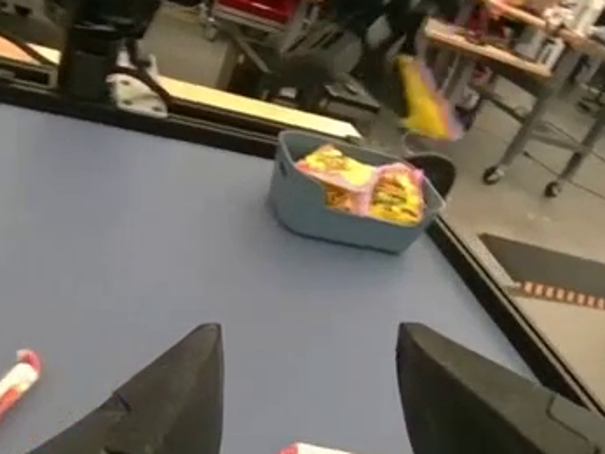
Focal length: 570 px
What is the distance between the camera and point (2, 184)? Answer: 0.403 m.
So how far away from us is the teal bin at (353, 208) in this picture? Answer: 0.503 m.
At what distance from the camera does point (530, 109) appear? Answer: 3.699 m.
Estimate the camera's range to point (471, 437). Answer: 0.077 m.
